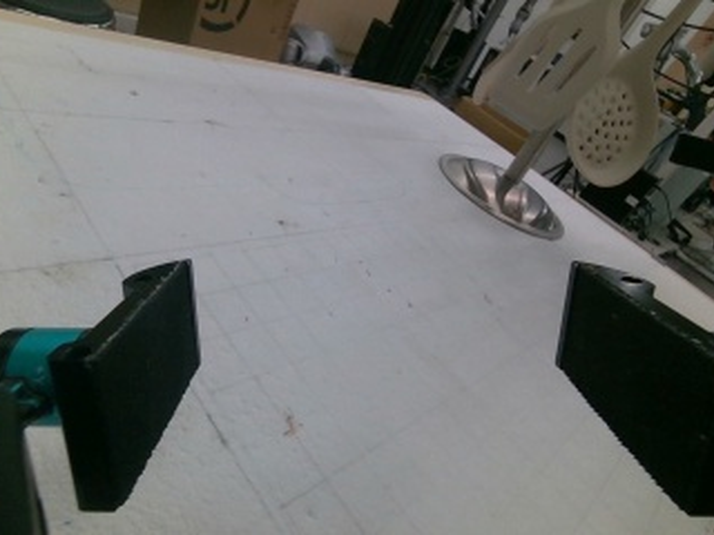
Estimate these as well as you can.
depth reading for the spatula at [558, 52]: 42 cm
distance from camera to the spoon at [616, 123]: 44 cm
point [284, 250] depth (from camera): 26 cm
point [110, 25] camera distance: 102 cm
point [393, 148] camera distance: 49 cm
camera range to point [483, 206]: 46 cm
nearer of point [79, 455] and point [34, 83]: point [79, 455]
